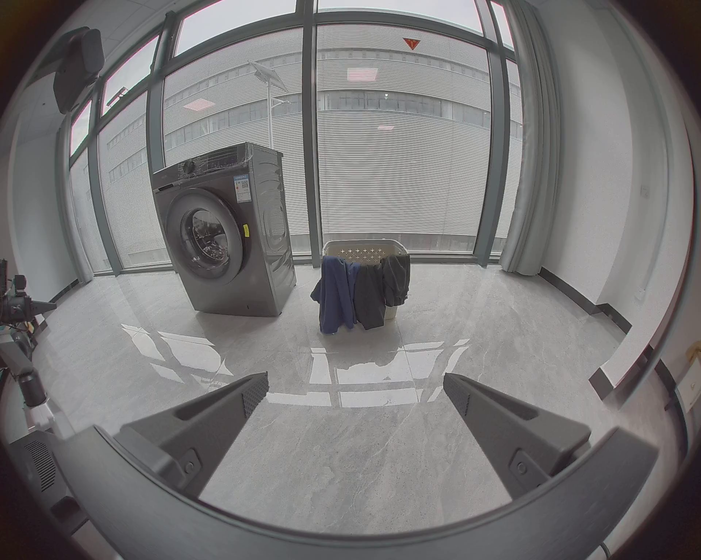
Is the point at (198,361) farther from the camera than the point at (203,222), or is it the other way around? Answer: point at (203,222)
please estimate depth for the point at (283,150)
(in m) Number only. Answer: 1.207
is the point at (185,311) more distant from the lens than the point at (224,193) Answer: Yes.
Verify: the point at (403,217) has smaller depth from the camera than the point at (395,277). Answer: No.
